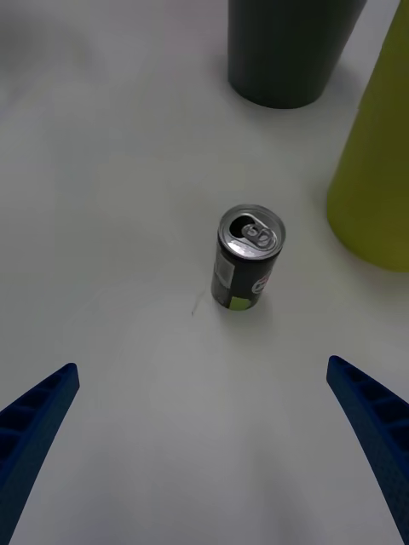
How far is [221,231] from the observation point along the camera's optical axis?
0.26 metres

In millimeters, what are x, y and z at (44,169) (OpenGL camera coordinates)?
(-184, 124, -393)

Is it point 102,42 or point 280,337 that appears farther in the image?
point 102,42

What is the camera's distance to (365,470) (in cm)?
26.9

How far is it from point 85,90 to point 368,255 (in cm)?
43.8

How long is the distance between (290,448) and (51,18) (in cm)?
72.2

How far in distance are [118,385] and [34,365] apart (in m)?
0.07

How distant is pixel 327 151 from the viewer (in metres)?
0.45

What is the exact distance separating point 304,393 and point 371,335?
0.09m

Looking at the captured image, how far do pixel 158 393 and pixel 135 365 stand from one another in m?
0.03

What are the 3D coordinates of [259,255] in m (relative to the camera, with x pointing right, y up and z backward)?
(0.043, 0.014, -0.249)

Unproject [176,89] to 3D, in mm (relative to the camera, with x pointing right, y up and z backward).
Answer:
(-36, 277, -496)

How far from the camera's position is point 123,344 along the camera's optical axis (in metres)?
0.30

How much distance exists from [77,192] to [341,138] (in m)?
0.36

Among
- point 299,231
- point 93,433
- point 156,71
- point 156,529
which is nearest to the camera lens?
point 156,529

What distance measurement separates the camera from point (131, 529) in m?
0.23

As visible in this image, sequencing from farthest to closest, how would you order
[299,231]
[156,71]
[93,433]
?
[156,71] > [299,231] > [93,433]

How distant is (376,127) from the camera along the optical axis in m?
0.27

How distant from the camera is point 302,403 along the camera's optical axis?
11.46 inches

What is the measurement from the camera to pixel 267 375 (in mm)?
301

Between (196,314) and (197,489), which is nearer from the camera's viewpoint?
(197,489)

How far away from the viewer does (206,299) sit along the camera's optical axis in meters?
0.33

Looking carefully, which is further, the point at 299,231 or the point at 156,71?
the point at 156,71
